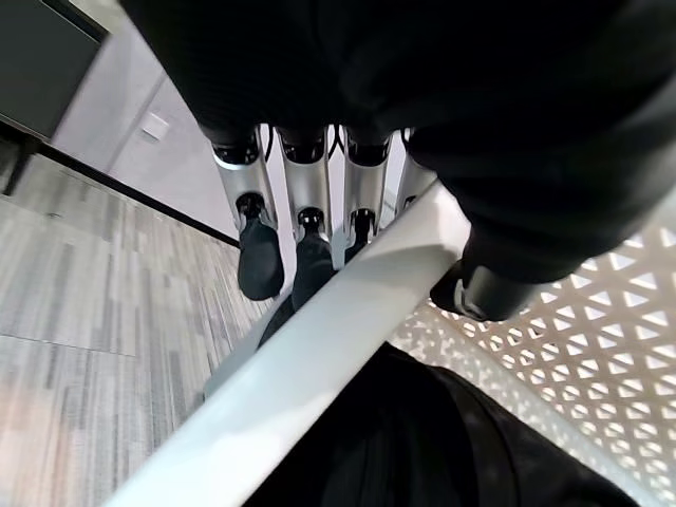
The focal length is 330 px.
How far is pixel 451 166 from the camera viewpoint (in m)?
0.065

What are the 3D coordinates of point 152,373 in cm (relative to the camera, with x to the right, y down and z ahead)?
(-50.1, 25.8, 85.9)

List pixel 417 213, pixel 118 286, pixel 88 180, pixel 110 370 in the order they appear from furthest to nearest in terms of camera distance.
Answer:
1. pixel 88 180
2. pixel 118 286
3. pixel 110 370
4. pixel 417 213

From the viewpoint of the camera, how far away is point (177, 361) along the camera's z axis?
0.948 metres

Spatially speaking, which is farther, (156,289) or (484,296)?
(156,289)

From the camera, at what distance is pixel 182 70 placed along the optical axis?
0.229ft

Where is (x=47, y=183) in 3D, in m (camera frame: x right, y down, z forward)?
(-1.022, -0.316, 1.119)

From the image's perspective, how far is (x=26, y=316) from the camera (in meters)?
0.746

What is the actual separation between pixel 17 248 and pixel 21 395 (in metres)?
0.451

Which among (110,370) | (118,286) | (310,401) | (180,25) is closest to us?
(180,25)

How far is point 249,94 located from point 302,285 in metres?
0.070

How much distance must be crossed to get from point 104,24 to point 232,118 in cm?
119.6

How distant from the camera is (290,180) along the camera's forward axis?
0.139 metres

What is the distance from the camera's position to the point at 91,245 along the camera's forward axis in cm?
105.0

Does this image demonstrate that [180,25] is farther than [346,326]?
No

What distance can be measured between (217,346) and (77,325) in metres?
0.391

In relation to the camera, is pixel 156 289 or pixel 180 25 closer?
pixel 180 25

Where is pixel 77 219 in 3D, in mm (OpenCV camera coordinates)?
(-892, -187, 1095)

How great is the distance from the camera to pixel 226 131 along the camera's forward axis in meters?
0.092

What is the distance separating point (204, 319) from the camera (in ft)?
3.827

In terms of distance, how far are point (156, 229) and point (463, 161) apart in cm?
156.1

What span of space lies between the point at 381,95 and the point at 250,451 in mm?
84

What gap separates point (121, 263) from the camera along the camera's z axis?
108.9cm
